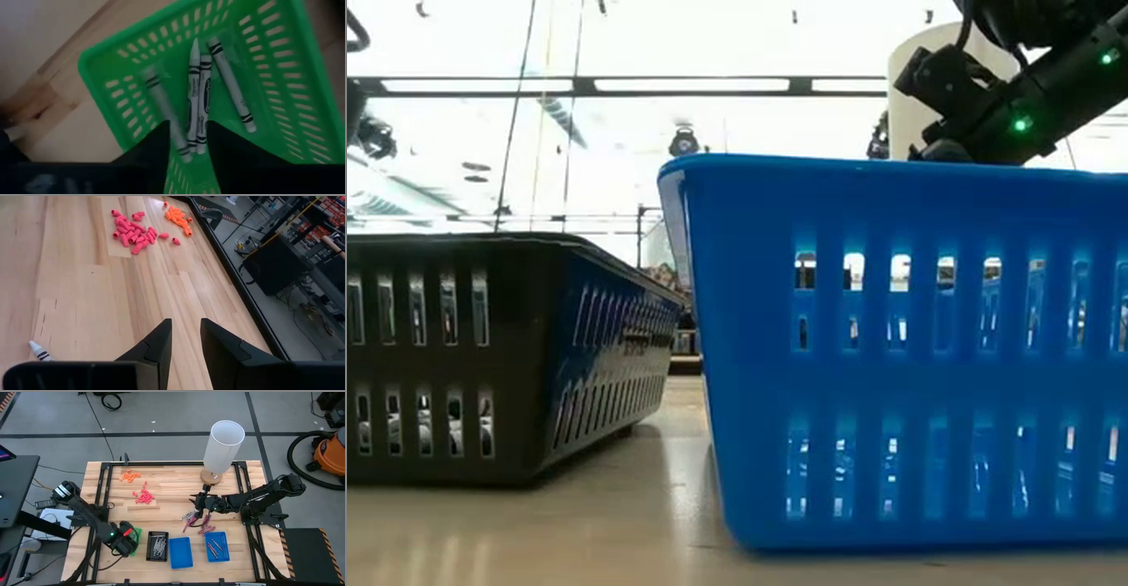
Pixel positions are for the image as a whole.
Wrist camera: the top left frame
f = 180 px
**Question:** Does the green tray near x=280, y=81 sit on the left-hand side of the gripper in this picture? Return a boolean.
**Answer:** False

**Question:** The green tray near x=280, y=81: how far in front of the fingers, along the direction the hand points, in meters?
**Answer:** 0.017 m.

